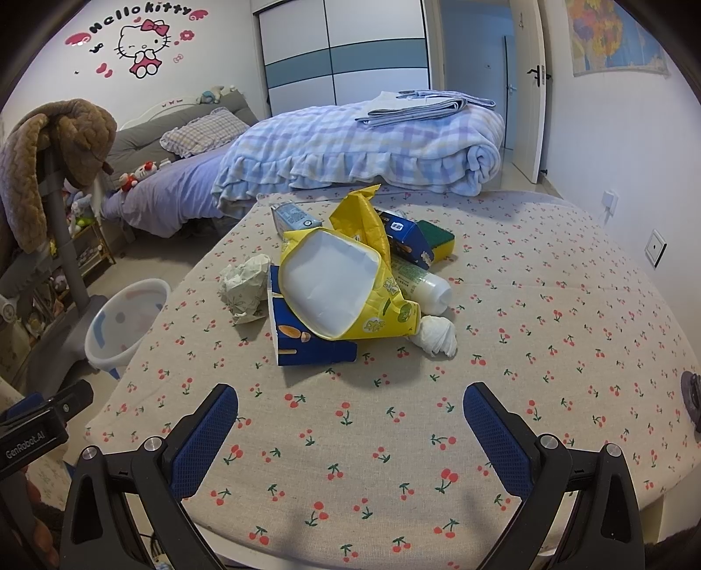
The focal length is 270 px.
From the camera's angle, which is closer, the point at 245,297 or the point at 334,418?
the point at 334,418

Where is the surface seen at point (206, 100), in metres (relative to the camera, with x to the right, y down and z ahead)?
(-1.186, -1.684, 1.451)

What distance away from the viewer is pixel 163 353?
0.24 meters

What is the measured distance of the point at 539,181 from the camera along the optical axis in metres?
1.63

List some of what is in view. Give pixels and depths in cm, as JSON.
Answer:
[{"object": "trash pile mid-table", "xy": [548, 307], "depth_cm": 24.8}, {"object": "torn yellow plastic bag", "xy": [346, 281], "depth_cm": 19.8}]

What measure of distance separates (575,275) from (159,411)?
0.52 metres

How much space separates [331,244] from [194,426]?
163 mm

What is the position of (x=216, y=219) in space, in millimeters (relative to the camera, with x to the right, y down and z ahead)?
(-585, -379, 1008)

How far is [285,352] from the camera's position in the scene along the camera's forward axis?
205mm

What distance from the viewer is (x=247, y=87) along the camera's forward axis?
1.89 m

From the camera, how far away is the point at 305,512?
13.6cm

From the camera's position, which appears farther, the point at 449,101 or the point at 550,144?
the point at 550,144

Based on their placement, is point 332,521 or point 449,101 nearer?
point 332,521

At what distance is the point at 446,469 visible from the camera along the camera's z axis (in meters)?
0.15

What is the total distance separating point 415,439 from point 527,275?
0.25 metres

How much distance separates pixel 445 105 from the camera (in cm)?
36.9

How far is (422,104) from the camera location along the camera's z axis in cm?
39.1

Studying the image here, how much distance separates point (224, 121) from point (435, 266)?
2.10m
